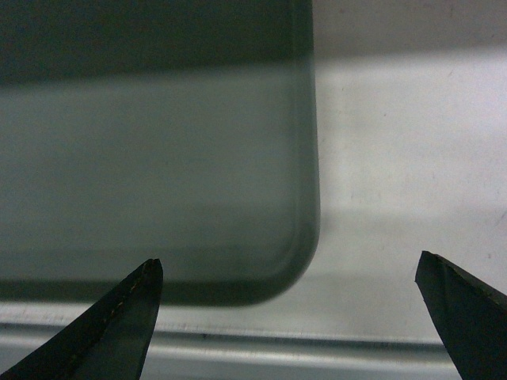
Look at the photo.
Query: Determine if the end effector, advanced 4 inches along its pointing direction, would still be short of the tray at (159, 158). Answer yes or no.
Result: No.
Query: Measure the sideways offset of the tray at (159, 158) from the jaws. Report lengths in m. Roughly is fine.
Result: 0.06 metres to the left.
